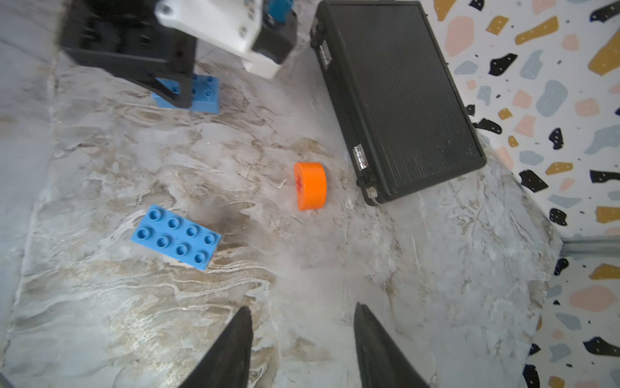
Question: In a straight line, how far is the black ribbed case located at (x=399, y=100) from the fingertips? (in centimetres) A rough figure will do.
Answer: 32 cm

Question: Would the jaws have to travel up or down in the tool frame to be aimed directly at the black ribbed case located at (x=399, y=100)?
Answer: Up

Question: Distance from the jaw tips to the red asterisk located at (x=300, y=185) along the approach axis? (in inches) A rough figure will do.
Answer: 8 in

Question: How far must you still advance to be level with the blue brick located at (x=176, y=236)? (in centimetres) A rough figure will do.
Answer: 9 cm

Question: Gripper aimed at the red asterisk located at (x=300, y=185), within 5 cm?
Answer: Yes

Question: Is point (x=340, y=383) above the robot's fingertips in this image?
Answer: No

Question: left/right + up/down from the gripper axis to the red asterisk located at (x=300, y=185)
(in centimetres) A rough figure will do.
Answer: 1 cm to the left, 4 cm down

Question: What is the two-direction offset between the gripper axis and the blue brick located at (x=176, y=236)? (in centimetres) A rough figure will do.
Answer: 11 cm to the left, 3 cm down

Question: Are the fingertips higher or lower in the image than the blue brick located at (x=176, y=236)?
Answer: Lower

